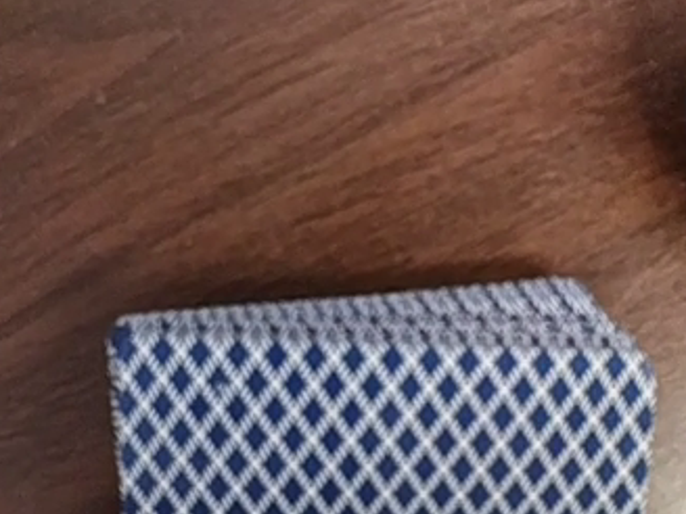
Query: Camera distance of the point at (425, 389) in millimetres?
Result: 75
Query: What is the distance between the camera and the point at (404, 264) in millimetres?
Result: 94
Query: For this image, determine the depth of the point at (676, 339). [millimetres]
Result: 92
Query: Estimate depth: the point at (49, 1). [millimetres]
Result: 97
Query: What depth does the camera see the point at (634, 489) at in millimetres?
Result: 74
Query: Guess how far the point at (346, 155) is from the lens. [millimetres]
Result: 95
